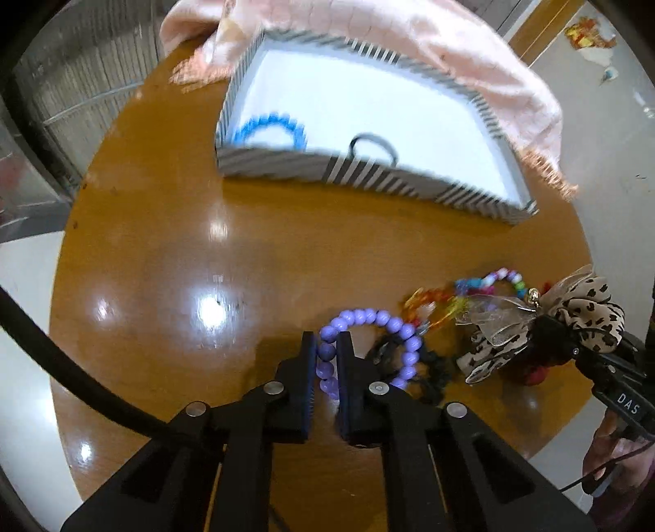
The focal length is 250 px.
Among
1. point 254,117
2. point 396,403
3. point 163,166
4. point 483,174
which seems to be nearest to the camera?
point 396,403

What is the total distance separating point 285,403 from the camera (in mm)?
74

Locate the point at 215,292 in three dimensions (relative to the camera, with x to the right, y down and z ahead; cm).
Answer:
(-7.0, 1.1, 14.4)

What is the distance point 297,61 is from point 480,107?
27.0 cm

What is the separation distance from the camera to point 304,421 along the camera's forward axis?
67 mm

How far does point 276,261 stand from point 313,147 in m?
0.102

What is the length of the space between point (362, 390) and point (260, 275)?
3.92 inches

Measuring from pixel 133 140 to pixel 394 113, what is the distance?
0.268m

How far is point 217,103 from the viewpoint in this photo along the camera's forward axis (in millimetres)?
185

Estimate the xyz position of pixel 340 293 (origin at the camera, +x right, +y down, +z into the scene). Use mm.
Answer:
(8, 12, 163)

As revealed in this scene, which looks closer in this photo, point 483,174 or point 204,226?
point 204,226

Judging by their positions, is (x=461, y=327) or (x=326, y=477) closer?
(x=326, y=477)

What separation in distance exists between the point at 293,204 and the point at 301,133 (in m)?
0.068

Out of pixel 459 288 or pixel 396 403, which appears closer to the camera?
pixel 396 403

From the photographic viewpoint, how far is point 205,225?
15.3cm

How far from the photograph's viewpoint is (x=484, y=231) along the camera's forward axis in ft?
0.711

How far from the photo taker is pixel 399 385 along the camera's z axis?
13.7cm

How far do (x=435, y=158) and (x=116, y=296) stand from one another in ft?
0.997

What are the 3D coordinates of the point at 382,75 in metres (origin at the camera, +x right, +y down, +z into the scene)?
(0.071, -0.262, 0.249)

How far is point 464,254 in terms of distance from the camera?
19.9 centimetres

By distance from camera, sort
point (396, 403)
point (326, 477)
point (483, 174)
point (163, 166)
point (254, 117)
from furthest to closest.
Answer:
1. point (483, 174)
2. point (254, 117)
3. point (163, 166)
4. point (326, 477)
5. point (396, 403)

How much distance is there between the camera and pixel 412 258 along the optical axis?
0.184 m

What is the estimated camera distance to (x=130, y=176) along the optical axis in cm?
14.7
